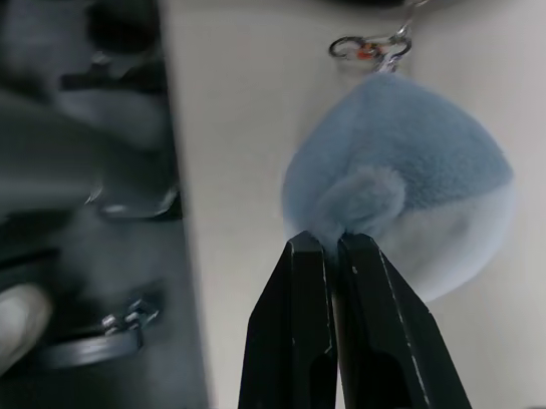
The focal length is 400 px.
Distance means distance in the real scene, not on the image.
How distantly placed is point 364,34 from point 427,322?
162 mm

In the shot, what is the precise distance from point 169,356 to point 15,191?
2.150 feet

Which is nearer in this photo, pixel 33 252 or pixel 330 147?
pixel 330 147

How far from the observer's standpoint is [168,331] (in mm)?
868

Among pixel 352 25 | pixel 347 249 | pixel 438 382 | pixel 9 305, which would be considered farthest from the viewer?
pixel 9 305

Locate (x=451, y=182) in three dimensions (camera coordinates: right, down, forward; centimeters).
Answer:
(4.6, -0.6, 10.1)

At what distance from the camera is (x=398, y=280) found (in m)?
0.076

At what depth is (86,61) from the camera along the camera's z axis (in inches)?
33.88

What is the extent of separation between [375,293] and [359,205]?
0.088ft

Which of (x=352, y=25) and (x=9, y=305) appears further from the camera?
(x=9, y=305)

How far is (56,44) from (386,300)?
0.994 metres

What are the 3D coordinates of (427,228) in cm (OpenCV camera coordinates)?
(4.0, 0.6, 10.4)

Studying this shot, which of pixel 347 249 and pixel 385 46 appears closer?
pixel 347 249

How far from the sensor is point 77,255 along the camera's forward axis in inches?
33.13

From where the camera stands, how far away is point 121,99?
2.870 feet

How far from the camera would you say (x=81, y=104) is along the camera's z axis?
0.861m

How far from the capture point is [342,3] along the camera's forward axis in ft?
0.614

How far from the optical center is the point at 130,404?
859mm

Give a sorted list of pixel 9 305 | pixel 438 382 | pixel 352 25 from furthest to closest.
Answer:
pixel 9 305 > pixel 352 25 > pixel 438 382

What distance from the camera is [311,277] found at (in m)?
0.075

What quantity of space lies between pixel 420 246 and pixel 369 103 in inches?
1.66

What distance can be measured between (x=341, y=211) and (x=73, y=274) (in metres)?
0.878

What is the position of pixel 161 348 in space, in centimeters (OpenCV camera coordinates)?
(-24.4, 31.4, 86.6)
